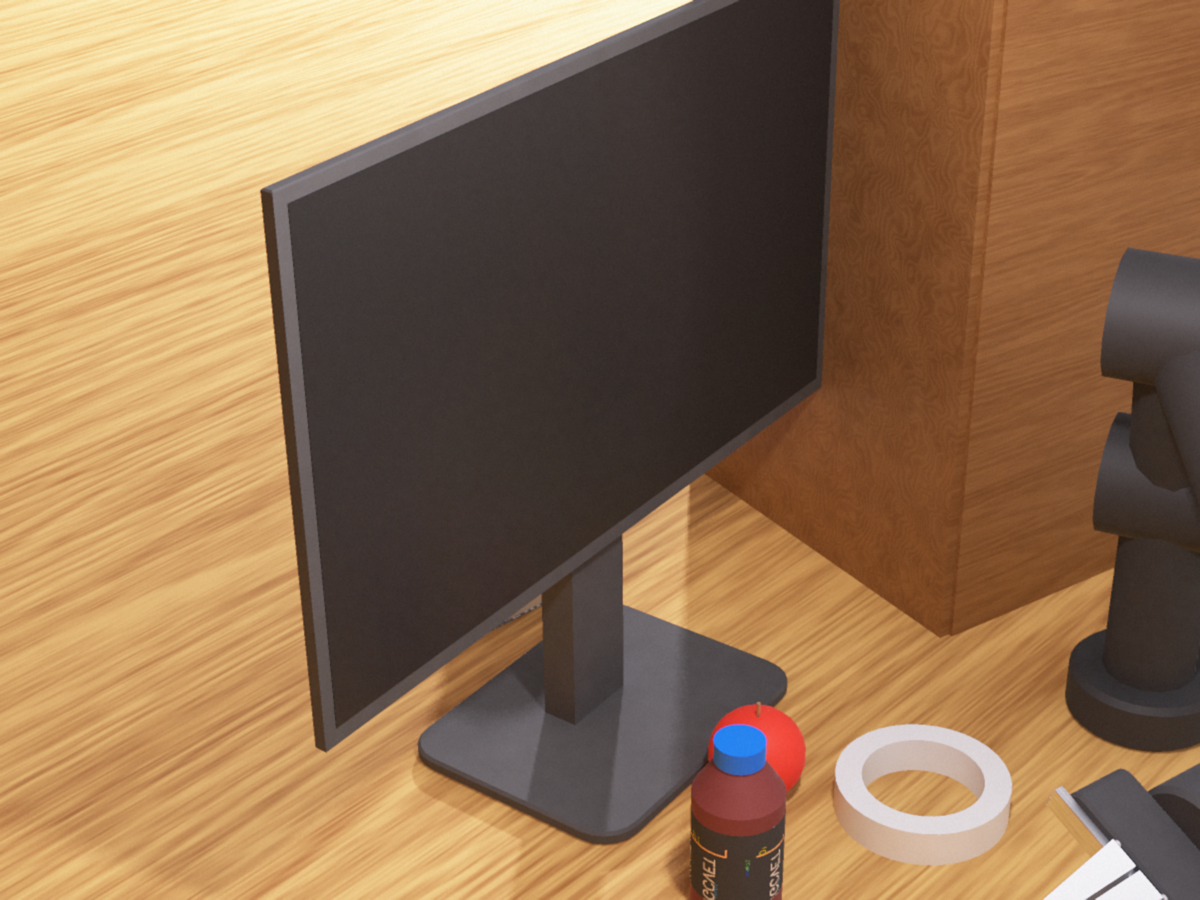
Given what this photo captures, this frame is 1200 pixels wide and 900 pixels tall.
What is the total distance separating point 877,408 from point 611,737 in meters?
0.303

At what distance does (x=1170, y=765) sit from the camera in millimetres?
1300

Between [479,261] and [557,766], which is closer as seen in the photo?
[479,261]

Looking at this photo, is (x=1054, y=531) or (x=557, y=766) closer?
(x=557, y=766)

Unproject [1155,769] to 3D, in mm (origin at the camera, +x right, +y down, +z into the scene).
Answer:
(356, 205, 1297)

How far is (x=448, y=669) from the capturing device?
4.600 ft

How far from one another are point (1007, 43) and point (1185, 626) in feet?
1.266

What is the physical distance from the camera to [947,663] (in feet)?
4.599

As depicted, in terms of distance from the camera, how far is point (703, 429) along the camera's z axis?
4.386ft

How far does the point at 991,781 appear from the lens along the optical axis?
1.250m

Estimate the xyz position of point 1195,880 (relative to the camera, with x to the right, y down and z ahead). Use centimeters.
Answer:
(29.2, 21.1, 98.9)

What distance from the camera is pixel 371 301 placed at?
1018 mm

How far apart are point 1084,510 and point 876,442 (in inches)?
6.46

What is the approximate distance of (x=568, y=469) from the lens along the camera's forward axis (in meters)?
1.214

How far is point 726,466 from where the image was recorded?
1605 mm

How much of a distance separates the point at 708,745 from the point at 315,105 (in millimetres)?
1335

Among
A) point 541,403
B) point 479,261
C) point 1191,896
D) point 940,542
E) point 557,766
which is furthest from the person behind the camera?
point 940,542
